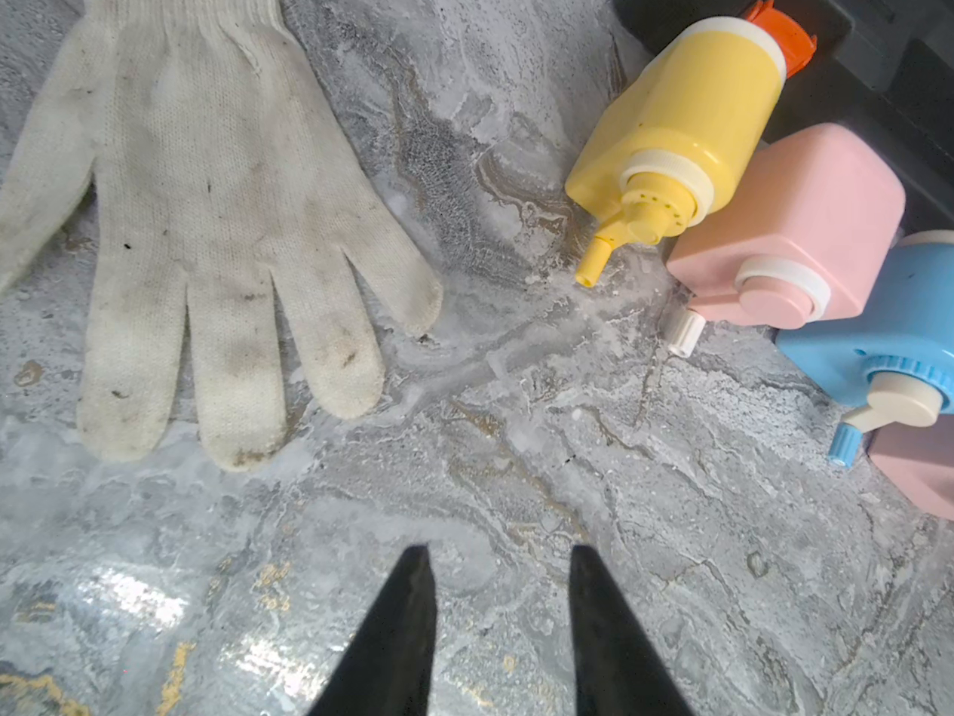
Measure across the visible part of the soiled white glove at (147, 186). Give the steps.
Actual span ≈ 16.9 cm
Opposite edges: (73, 27), (271, 451)
Apparent span = √((271 − 73)² + (451 − 27)²) = 468 px
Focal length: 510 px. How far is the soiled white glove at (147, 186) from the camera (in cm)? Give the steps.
Depth = focal length × actual span ÷ apparent span = 510 × 16.9 ÷ 468 = 18.4 cm
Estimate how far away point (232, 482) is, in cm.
19.3
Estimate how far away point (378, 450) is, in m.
0.21
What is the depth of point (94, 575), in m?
0.18
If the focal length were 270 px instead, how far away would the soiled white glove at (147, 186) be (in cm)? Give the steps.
Depth = focal length × actual span ÷ apparent span = 270 × 16.9 ÷ 468 = 9.8 cm
